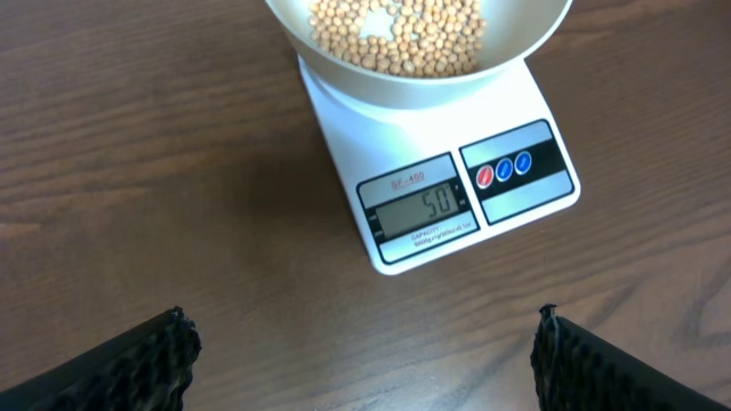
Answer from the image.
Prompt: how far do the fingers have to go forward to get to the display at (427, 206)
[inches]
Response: approximately 5.7 in

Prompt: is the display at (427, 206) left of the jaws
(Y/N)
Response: N

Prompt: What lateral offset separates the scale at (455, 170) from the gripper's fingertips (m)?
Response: right 0.057 m

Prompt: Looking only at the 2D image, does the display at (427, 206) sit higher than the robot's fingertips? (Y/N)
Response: Y

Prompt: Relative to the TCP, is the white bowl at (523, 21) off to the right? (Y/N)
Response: Y

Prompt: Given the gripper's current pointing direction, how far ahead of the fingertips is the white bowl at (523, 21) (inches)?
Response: approximately 6.8 in

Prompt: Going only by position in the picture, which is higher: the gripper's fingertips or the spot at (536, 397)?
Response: the gripper's fingertips

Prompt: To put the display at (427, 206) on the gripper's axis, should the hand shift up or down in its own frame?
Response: down

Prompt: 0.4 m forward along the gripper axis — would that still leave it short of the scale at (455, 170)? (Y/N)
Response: N

